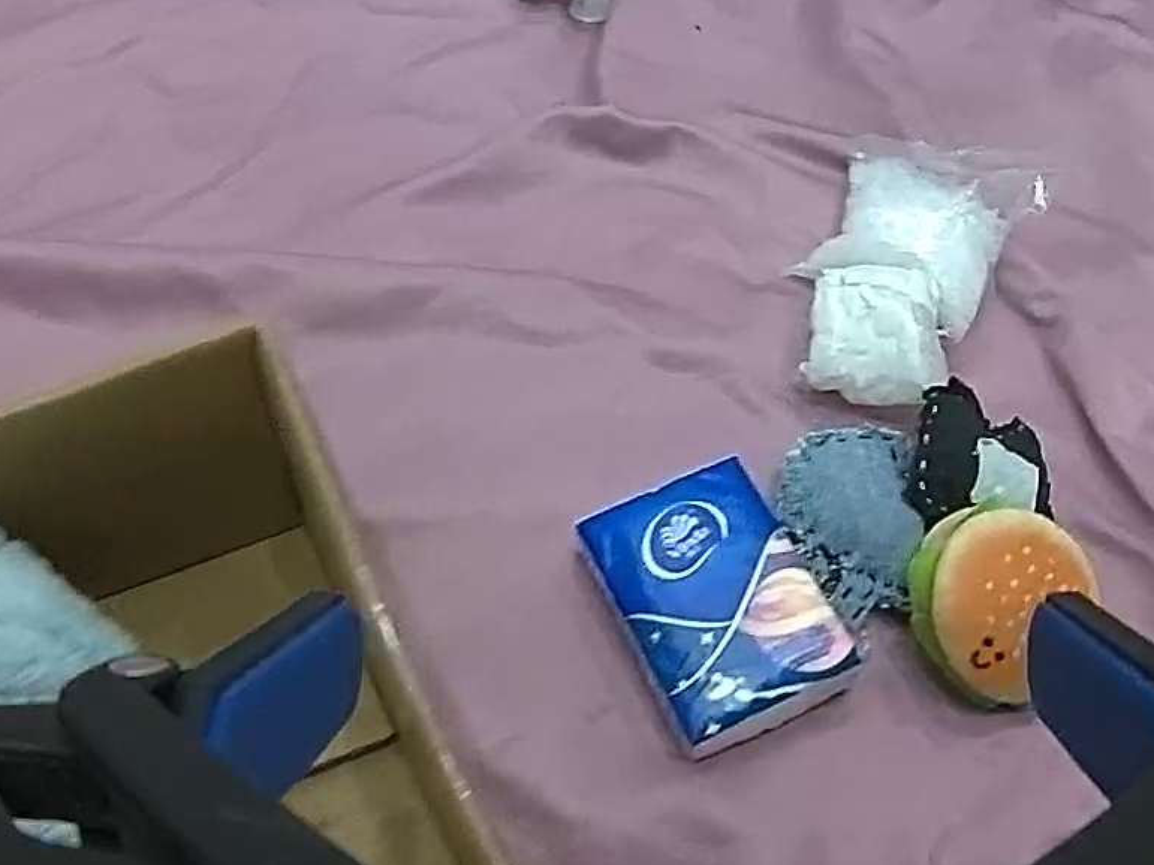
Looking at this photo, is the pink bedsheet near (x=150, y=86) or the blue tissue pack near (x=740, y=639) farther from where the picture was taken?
pink bedsheet
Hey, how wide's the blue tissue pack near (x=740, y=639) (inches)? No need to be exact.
2
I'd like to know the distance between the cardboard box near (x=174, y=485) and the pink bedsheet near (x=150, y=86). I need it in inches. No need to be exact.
9
